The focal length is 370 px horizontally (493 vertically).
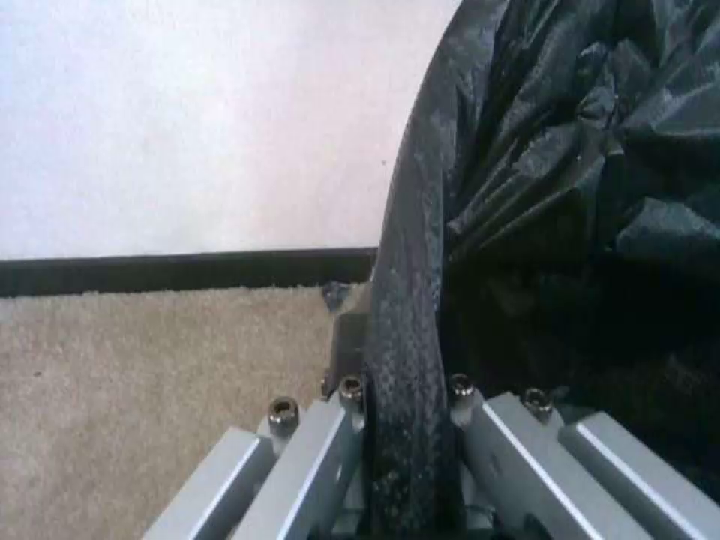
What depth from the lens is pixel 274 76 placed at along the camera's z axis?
1.350ft

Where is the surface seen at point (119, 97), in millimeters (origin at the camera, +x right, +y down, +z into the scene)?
(-267, -147, 405)

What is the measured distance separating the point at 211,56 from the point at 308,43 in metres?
0.105

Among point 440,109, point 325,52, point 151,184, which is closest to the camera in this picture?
point 440,109

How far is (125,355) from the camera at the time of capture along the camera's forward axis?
51.3cm

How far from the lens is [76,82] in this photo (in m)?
0.390

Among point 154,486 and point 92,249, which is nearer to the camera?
point 154,486

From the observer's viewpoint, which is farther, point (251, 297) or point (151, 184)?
point (251, 297)

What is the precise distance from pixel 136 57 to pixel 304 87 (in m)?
0.177

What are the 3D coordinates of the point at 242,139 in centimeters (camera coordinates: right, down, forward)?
(-14.3, -12.5, 45.1)

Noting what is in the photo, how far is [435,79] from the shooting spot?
0.127m

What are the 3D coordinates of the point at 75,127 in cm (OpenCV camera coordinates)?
(-32.7, -12.7, 41.8)

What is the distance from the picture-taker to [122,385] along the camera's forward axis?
1.608 feet

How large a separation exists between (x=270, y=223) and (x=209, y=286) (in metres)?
0.137

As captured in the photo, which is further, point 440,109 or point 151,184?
point 151,184

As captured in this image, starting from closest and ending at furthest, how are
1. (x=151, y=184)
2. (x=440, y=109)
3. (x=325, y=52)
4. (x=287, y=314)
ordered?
(x=440, y=109) → (x=325, y=52) → (x=151, y=184) → (x=287, y=314)

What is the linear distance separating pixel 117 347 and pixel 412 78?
1.599 ft

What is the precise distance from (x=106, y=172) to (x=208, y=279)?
6.86 inches

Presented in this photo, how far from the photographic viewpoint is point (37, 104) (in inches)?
15.70

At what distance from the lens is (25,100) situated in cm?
39.5

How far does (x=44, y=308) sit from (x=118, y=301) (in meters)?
0.102

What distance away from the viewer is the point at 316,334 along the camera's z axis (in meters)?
0.550

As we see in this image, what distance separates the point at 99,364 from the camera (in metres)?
0.503
